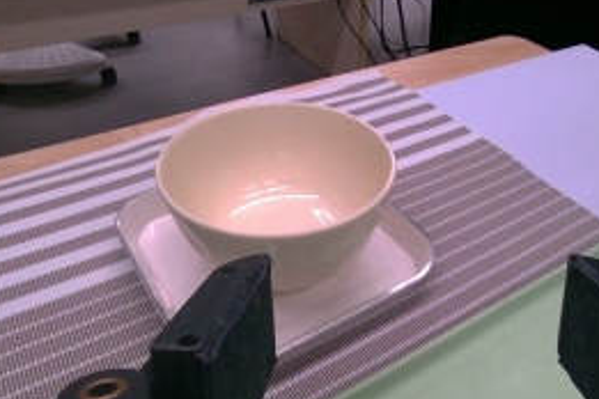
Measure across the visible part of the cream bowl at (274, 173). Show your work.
True size: about 12.0 cm
Edges: (172, 139), (373, 229)
Size in pixels = sqrt((373 - 172)^2 + (229 - 139)^2) = 220 px
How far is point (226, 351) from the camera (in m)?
0.072
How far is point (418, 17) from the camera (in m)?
1.869
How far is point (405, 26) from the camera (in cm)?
180.7
